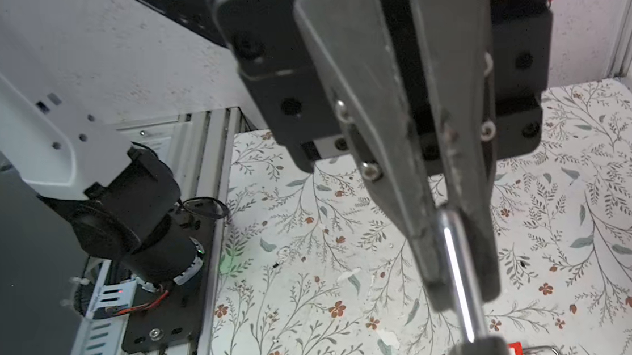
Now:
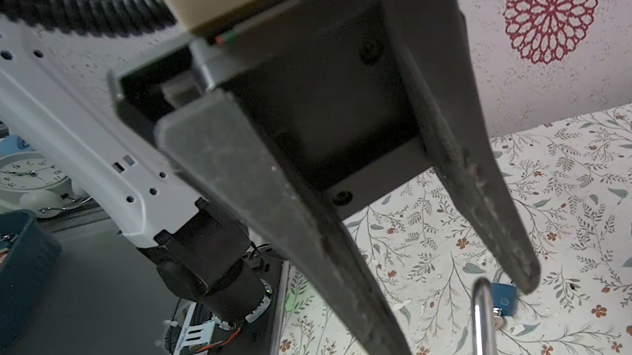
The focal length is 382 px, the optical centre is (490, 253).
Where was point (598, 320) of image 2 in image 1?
[544, 298]
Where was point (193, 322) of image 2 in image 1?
[108, 281]
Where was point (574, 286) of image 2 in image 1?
[524, 264]
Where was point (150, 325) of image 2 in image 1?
[54, 283]
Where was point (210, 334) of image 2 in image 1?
[131, 296]
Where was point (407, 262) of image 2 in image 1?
[357, 229]
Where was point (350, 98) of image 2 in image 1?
moved
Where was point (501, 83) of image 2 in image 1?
hidden
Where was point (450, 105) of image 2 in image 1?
moved
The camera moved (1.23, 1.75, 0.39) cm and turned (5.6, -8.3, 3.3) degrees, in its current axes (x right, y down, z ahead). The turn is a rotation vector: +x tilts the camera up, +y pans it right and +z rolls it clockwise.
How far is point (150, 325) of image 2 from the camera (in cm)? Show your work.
Same point in image 1: (54, 283)
Lens distortion: small
Corrected for the turn = (54, 283) rotated by (-5.6, 8.3, -3.3) degrees = (162, 335)
Shift in x = 162 − 150 = 12 px
Pixels from centre = 162 − 490 = -328 px
Depth = (focal length × move right − pixels from centre × move ahead) ÷ shift = (382 × 1.23 − (-328) × 0.39) ÷ 12 = (469.86 − (-127.92)) ÷ 12 = 597.78 ÷ 12 = 49.8 cm
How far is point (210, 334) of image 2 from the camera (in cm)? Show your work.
Same point in image 1: (131, 296)
Lens distortion: small
Corrected for the turn = (131, 296) rotated by (-5.6, 8.3, -3.3) degrees = (222, 345)
Shift in x = 222 − 210 = 12 px
Pixels from centre = 222 − 490 = -268 px
Depth = (focal length × move right − pixels from centre × move ahead) ÷ shift = (382 × 1.23 − (-268) × 0.39) ÷ 12 = (469.86 − (-104.52)) ÷ 12 = 574.38 ÷ 12 = 47.9 cm
